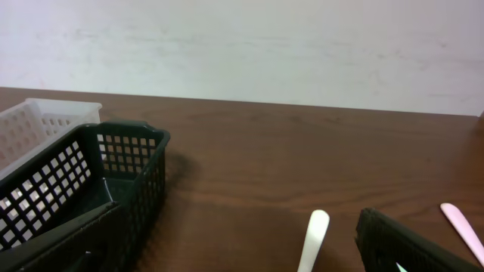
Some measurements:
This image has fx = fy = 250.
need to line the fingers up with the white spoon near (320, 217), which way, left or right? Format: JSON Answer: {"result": "right"}
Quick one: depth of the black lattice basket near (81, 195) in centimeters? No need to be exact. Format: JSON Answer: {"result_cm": 32}
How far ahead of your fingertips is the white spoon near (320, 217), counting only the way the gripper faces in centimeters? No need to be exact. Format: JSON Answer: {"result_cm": 17}
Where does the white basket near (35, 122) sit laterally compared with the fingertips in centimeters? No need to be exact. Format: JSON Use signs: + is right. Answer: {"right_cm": -31}
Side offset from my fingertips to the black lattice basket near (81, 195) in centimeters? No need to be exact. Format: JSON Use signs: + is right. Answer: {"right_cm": -21}
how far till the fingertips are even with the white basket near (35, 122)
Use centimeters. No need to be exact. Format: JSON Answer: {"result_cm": 27}
